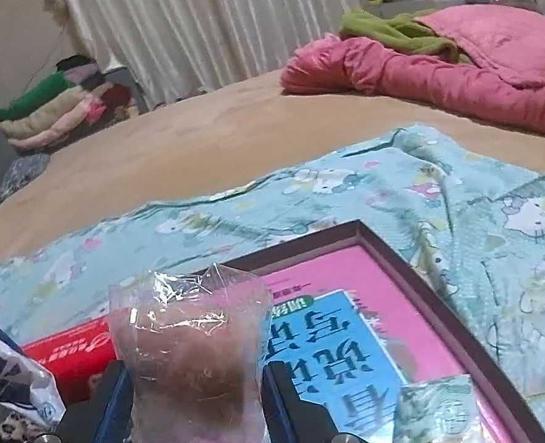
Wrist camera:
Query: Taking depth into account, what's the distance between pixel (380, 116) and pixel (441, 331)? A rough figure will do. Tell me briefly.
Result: Looks like 0.63 m.
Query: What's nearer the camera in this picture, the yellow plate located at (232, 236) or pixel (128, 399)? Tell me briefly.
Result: I'd need a view that shows the yellow plate, and this one doesn't.
